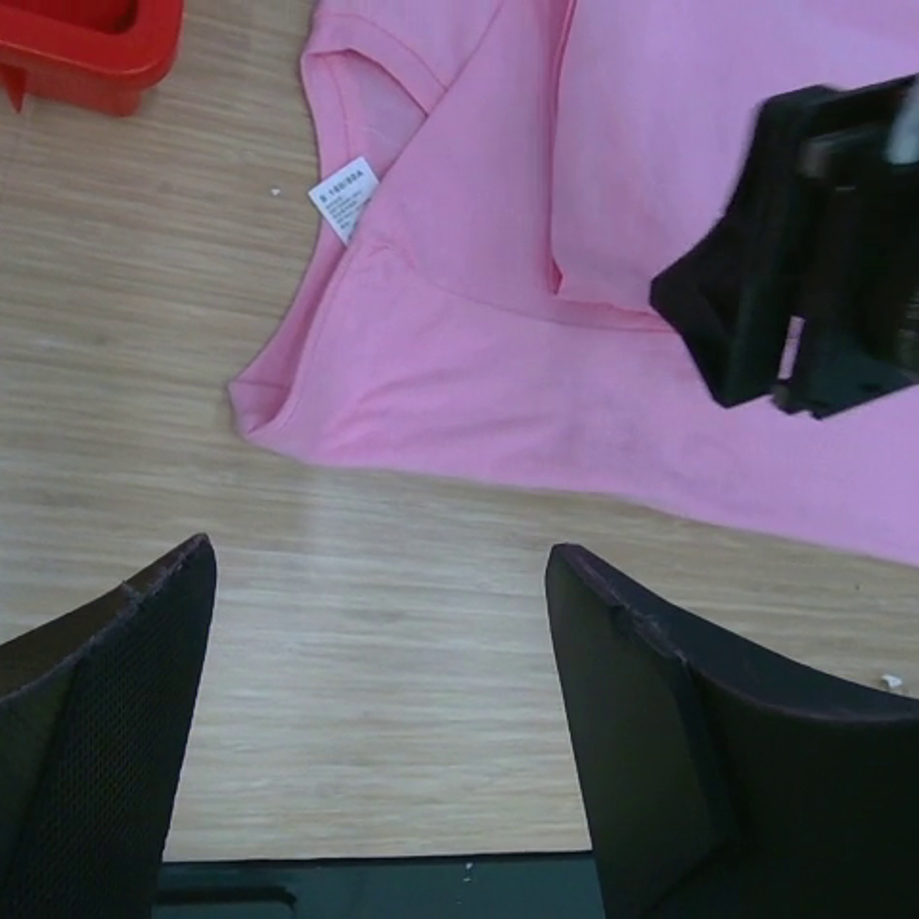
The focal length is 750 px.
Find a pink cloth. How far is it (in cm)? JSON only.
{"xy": [552, 144], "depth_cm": 36.8}
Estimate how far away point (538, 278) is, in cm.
36.7
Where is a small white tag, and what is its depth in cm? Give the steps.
Pixel: (345, 192)
Edge pixels: (326, 218), (377, 179)
Apparent size = √((377 - 326)² + (218 - 179)²) = 64 px
Real size ≈ 3.0 cm
Depth = focal length · real size / apparent size = 750 · 3.0 / 64 = 35.2 cm
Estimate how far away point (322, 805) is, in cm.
34.5
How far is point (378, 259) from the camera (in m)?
0.34
